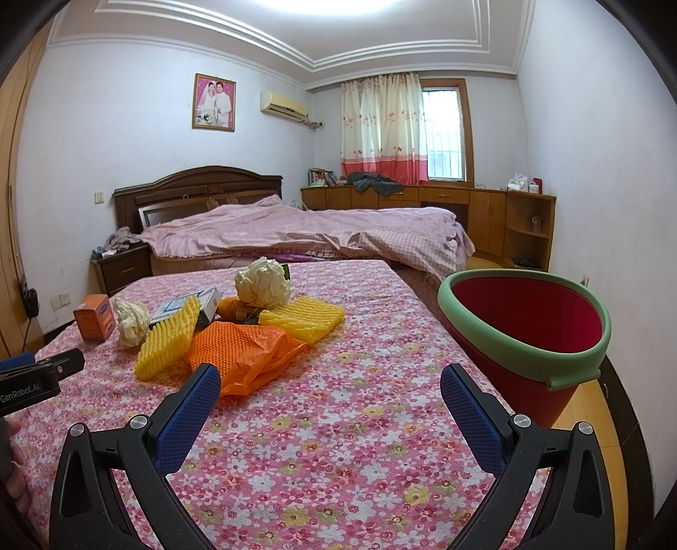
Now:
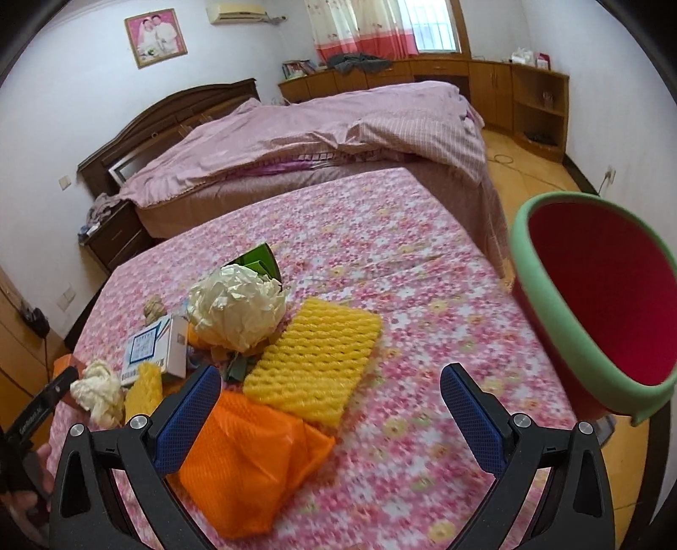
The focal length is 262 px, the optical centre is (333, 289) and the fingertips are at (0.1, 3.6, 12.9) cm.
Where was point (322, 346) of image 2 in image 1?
[308, 313]
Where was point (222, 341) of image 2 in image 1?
[252, 296]
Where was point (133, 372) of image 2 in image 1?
[166, 315]
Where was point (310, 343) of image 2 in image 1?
[302, 310]
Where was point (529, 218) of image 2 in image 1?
[454, 283]
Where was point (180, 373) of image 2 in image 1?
[210, 319]
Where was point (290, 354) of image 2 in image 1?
[289, 311]
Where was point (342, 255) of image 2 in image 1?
[328, 292]
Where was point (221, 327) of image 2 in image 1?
[256, 284]
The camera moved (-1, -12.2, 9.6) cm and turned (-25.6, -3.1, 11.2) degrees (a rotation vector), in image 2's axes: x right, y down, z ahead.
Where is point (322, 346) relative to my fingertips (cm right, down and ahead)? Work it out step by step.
Match in image 1: (308, 313)
Lens distortion: small
Without the rotation = (308, 313) rotated by (25.6, 3.1, -11.2) degrees = (315, 196)
Shift in y = 196 - 346 = -150 px
Pixels from centre = 196 - 289 = -93 px
Depth = (focal length * move down - pixels from centre * move ahead) / shift = (262 * (-12.2) - (-93) * 9.6) / (-150) = (-3196.4 - (-892.8)) / (-150) = -2303.6 / (-150) = 15.4 cm
Right of the camera = (x - centre x) * depth / focal length = (322 - 333) * 15.4 / 262 = -0.6 cm
Down from the camera = (y - centre y) * depth / focal length = (346 - 289) * 15.4 / 262 = 3.4 cm
Offset = (right, down, depth) - fingertips = (-0.6, 3.4, 15.4) - (0.1, 3.6, 12.9) = (-0.7, -0.2, 2.5) cm
Would closing now pinch that exact spot? no
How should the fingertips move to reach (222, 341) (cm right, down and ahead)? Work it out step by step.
Match in image 1: (252, 296)
Lens distortion: small
Without the rotation = (252, 296) rotated by (25.6, 3.1, -11.2) degrees = (253, 190)
Shift in y = 190 - 341 = -151 px
Pixels from centre = 190 - 289 = -99 px
Depth = (focal length * move down - pixels from centre * move ahead) / shift = (262 * (-12.2) - (-99) * 9.6) / (-151) = (-3196.4 - (-950.4)) / (-151) = -2246 / (-151) = 14.9 cm
Right of the camera: about -6.8 cm
Down from the camera: about 3.2 cm
Offset = (right, down, depth) - fingertips = (-6.8, 3.2, 14.9) - (0.1, 3.6, 12.9) = (-6.9, -0.4, 2.0) cm
Would closing now pinch that exact spot? no
